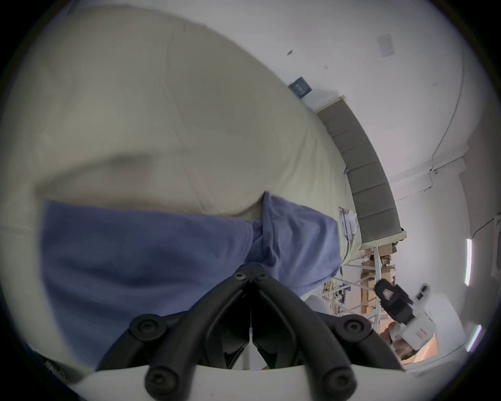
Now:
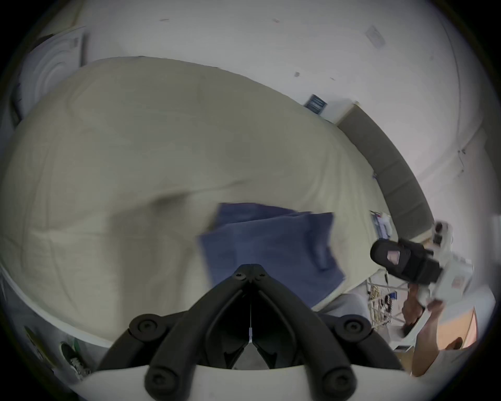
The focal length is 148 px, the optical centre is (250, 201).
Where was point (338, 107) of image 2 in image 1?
[322, 96]
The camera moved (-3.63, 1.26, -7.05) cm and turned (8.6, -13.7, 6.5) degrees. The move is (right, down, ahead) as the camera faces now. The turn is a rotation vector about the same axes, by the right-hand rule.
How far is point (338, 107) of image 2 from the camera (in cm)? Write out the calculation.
In image 1: (322, 96)
Lens distortion: too large to triangulate
Depth ≈ 100.6 cm
